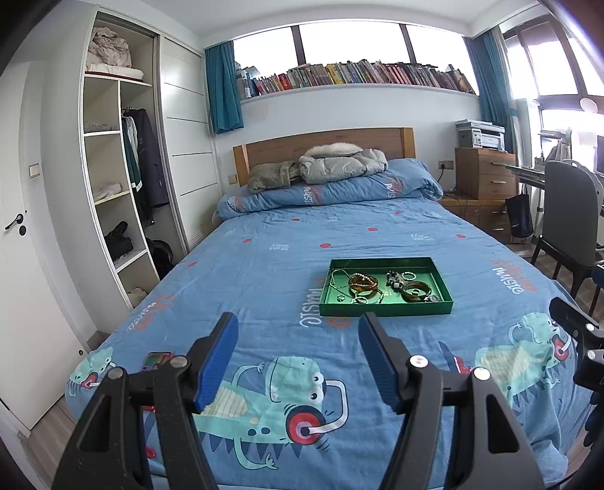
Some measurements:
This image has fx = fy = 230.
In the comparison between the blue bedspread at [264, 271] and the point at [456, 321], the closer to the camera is the point at [456, 321].
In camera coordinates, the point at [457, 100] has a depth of 149 cm.
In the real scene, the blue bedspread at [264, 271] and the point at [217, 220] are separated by 100 cm, point to point.
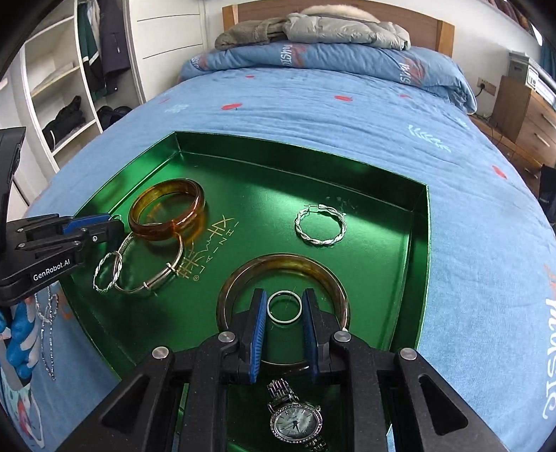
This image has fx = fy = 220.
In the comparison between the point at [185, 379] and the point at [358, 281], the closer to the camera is the point at [185, 379].
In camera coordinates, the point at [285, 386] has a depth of 8 cm.
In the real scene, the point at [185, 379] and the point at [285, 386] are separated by 5 cm, point to point.
